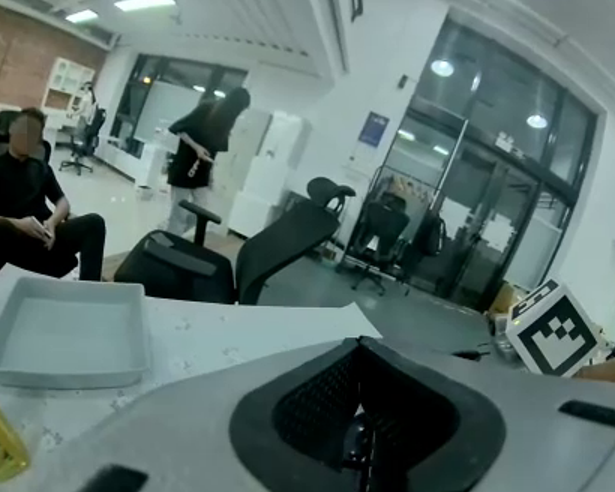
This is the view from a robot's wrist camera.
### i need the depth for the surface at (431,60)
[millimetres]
Approx. 2512 mm

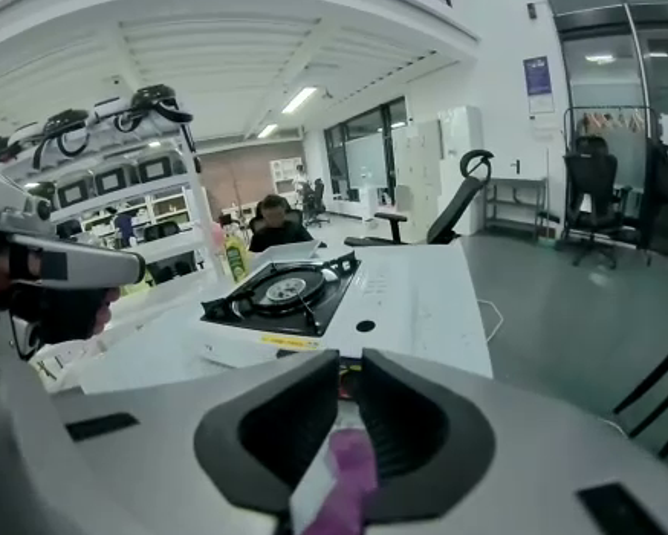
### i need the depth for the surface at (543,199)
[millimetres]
Approx. 1977 mm

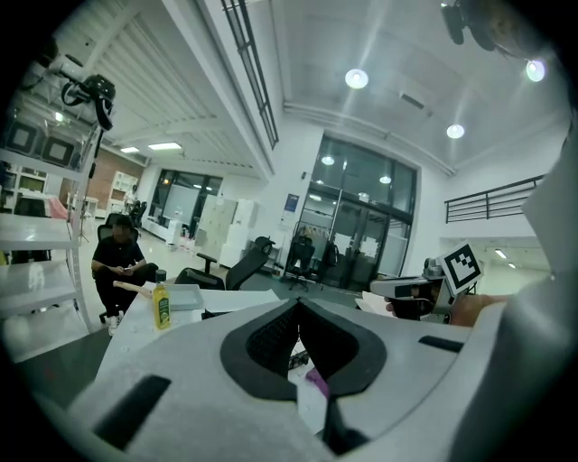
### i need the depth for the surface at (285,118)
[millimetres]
Approx. 3621 mm

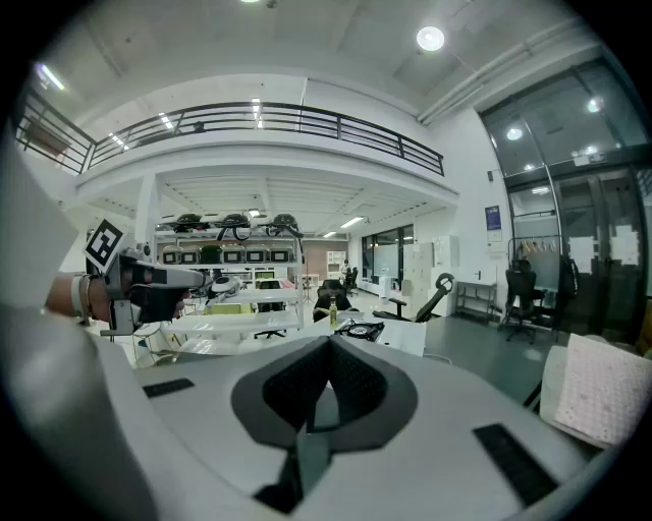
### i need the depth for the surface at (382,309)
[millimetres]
Approx. 3986 mm

